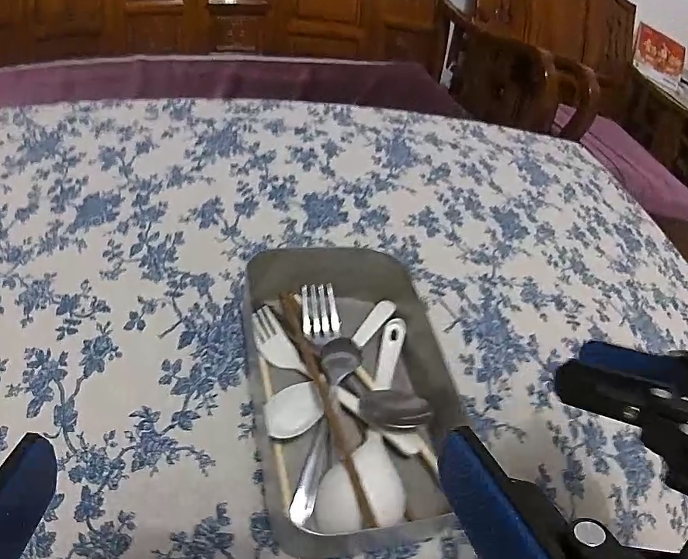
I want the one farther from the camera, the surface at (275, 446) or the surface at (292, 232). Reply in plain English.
The farther one is the surface at (292, 232).
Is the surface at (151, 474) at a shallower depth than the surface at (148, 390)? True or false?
true
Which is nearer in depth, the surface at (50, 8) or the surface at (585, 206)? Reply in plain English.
Looks like the surface at (585, 206).
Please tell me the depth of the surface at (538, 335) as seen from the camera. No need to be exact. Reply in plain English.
The camera is 424 millimeters from the surface at (538, 335).
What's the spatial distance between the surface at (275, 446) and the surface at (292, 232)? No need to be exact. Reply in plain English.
Somewhere around 226 millimeters.
